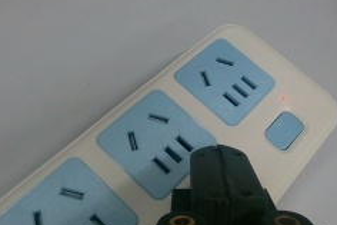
object width the small blue square button at pixel (284, 131):
1.2 centimeters
estimated depth of the cream-white power strip at pixel (120, 159):
11.2 centimeters
